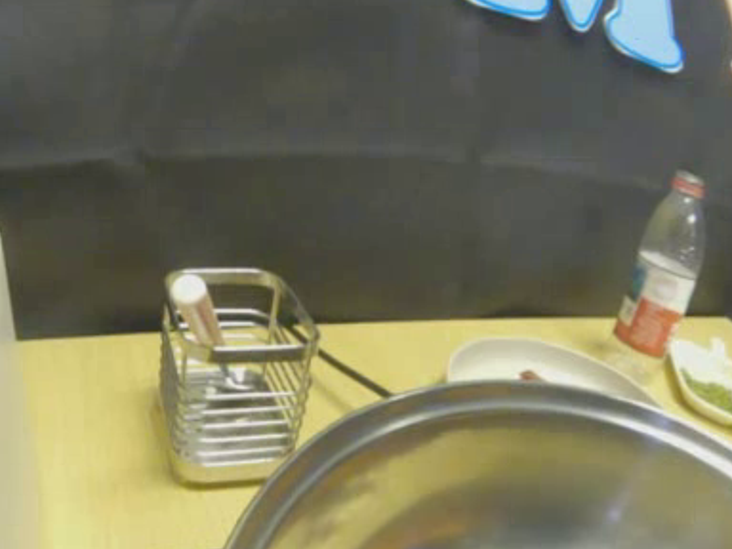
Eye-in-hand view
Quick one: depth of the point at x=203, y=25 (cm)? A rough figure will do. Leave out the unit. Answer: 42
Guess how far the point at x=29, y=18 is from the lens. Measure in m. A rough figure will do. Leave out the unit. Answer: 0.35
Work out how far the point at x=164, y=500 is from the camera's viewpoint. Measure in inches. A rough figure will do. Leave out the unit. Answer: 12
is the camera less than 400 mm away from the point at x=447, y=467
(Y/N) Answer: Y
